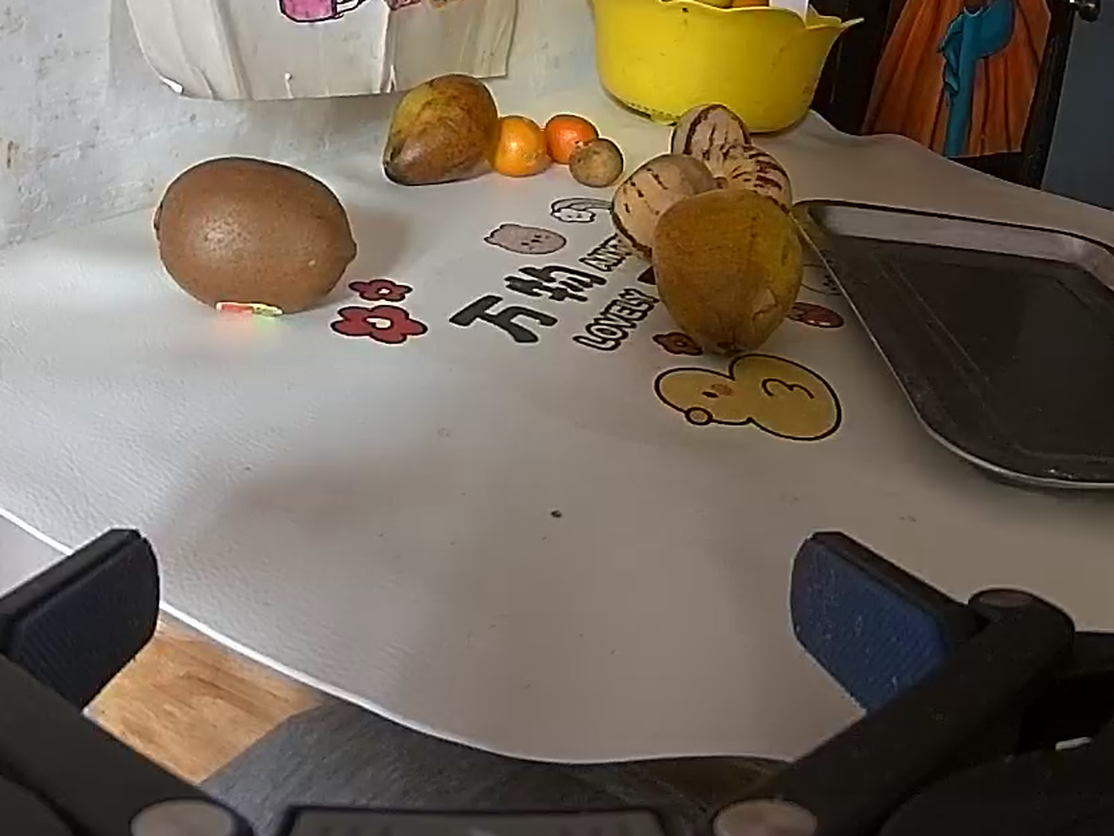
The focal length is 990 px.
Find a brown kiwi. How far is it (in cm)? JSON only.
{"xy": [256, 232], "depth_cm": 29.5}
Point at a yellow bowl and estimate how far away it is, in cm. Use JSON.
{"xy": [701, 60], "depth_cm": 65.7}
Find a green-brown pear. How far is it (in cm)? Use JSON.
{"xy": [728, 268], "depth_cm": 31.5}
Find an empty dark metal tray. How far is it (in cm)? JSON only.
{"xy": [1069, 355], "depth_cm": 36.9}
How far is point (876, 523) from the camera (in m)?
0.241
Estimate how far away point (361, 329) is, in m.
0.320
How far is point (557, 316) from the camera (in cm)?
35.2
